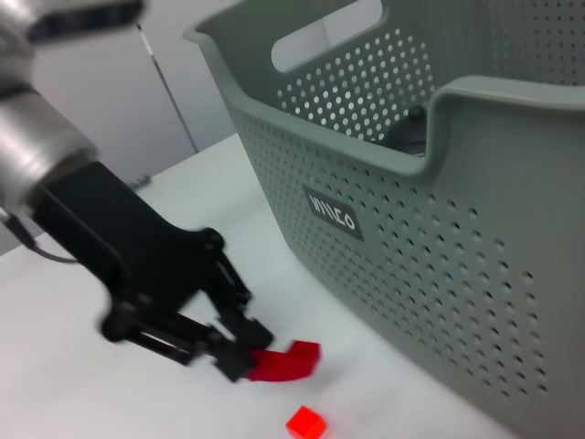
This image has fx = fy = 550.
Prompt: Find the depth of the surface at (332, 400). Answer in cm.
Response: 33.2 centimetres

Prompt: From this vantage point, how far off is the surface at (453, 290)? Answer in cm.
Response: 24.1 centimetres

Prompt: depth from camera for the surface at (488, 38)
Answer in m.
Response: 0.487 metres

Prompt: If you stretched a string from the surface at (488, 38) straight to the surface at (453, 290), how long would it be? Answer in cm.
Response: 32.6 centimetres

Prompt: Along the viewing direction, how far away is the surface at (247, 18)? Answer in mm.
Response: 410 millimetres

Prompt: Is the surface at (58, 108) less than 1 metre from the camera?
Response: yes

